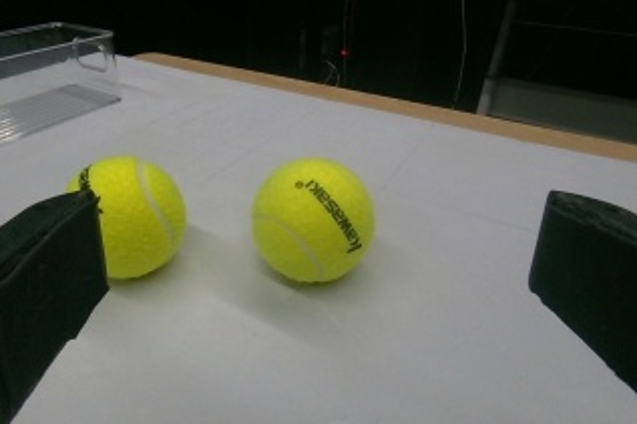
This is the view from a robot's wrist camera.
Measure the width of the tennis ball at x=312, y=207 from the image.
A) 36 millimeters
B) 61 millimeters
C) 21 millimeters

B

